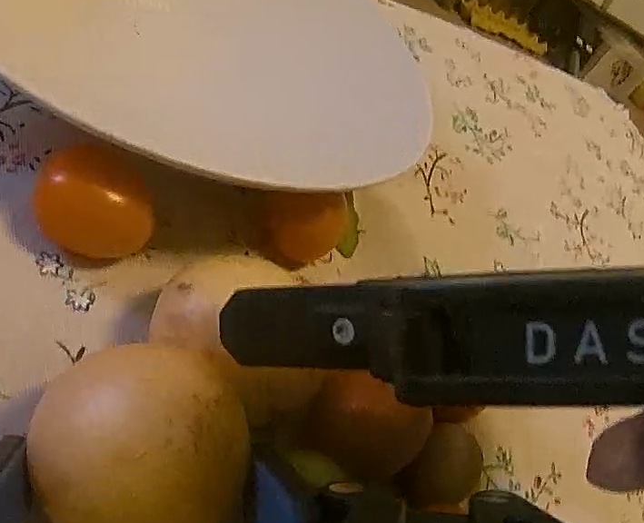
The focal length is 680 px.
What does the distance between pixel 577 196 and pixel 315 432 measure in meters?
0.281

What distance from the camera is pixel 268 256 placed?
236mm

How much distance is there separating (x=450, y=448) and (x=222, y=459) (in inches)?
3.66

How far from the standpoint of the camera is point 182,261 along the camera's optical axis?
0.214m

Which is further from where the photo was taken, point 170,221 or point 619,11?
point 619,11

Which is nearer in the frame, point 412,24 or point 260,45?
point 260,45

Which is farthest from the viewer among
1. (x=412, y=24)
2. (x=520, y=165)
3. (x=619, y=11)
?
(x=619, y=11)

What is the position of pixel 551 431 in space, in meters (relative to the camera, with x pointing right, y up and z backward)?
(0.095, -0.065, -0.254)

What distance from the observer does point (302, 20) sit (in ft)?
1.015

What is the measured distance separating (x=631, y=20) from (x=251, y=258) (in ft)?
5.473

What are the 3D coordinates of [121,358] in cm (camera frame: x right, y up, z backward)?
(-4.1, -2.0, -13.5)

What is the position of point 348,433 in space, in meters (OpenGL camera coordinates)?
(0.008, -0.046, -0.181)

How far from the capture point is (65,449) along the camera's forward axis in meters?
0.120

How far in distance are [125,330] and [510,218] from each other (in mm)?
213

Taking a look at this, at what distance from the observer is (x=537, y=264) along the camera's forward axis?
320mm

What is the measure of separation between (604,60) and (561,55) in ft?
0.417

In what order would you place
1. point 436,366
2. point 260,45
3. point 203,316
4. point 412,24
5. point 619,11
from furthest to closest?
point 619,11, point 412,24, point 260,45, point 203,316, point 436,366

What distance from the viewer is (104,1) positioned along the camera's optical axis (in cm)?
26.7

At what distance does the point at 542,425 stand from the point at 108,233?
179 mm

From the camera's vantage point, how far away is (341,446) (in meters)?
0.181

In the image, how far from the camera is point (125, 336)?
187 millimetres

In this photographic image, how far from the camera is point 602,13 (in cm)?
150.5

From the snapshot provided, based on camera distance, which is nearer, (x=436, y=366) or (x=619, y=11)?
(x=436, y=366)
